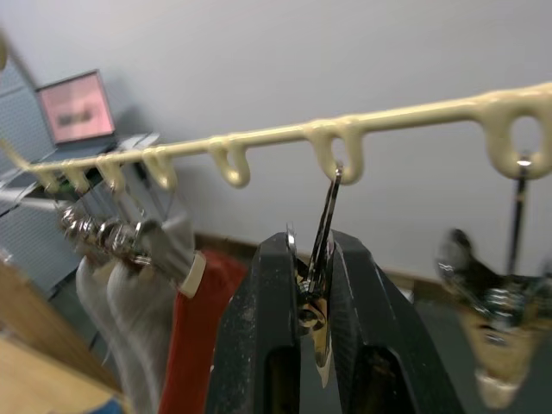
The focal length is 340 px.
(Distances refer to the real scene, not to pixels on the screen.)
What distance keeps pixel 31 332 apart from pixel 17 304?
0.043 metres

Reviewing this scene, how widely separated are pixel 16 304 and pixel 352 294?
49.2 cm

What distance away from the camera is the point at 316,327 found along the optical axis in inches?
3.71

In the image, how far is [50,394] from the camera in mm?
351

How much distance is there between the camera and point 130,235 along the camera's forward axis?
14.9 centimetres

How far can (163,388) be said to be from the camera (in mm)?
183

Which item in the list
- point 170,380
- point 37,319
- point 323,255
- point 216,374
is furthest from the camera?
point 37,319

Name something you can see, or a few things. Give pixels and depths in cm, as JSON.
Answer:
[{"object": "metal clip", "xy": [326, 226], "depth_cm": 10.0}]

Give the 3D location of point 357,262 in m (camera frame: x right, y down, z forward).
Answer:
(0.019, 0.013, 0.079)

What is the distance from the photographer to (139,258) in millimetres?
151

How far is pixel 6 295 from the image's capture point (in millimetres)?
402

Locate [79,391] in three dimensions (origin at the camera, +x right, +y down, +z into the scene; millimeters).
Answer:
(-204, 193, 345)

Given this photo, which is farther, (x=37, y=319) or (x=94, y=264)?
(x=37, y=319)

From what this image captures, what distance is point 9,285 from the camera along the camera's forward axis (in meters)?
0.404

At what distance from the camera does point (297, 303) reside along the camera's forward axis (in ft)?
0.220

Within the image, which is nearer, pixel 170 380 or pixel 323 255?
pixel 323 255
